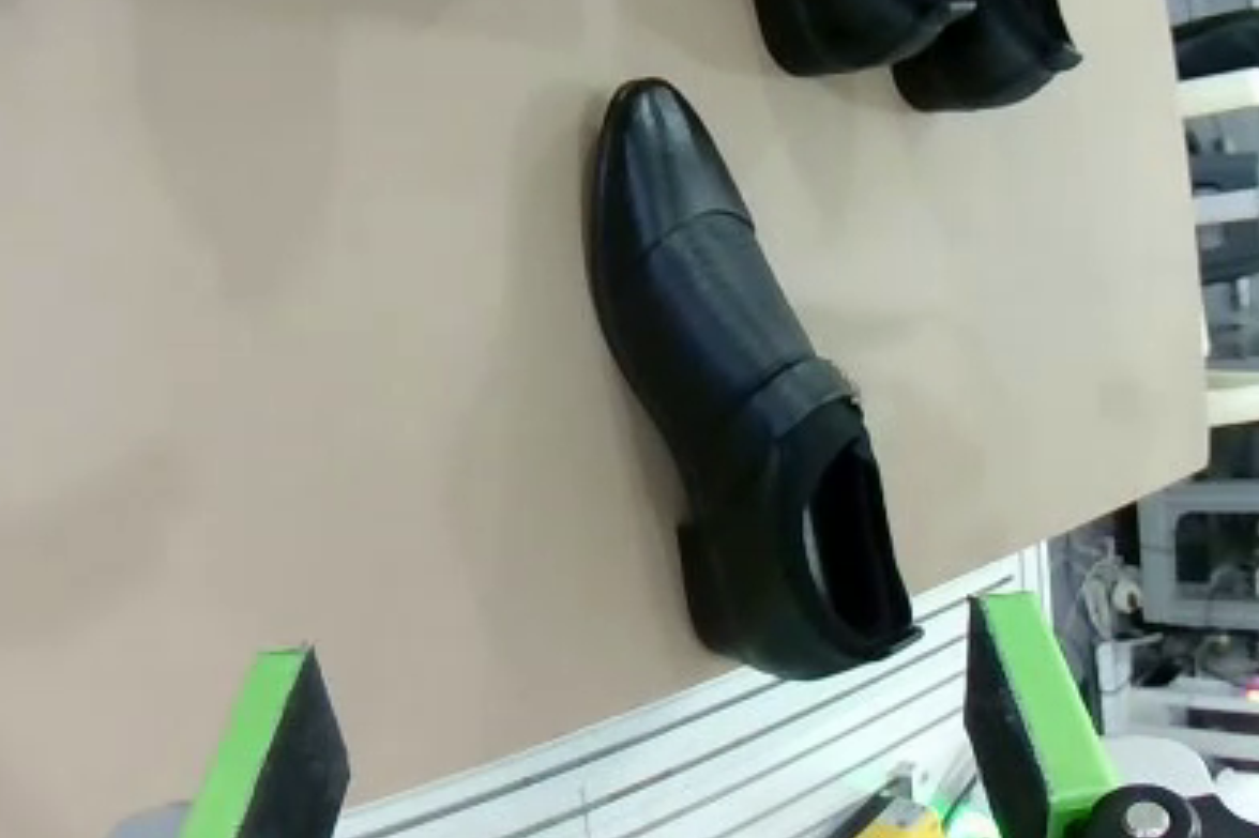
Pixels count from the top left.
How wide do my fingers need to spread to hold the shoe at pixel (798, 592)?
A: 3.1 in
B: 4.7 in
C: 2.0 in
A: 3.1 in
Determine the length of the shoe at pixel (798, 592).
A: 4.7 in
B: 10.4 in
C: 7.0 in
B: 10.4 in
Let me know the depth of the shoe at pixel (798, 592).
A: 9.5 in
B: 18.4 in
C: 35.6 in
B: 18.4 in
